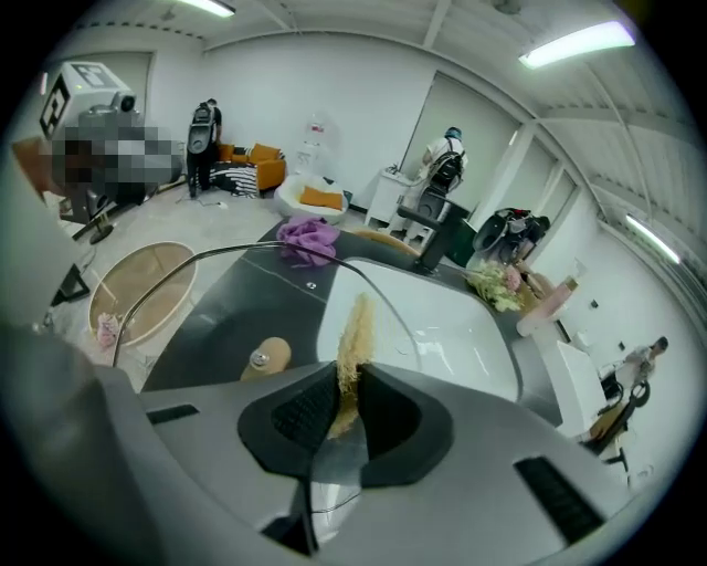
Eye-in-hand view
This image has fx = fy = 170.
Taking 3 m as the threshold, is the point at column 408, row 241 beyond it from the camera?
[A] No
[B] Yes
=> A
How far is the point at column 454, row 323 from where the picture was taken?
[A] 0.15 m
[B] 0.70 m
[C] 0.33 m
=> C
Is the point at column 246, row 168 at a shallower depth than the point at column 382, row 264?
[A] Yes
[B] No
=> B
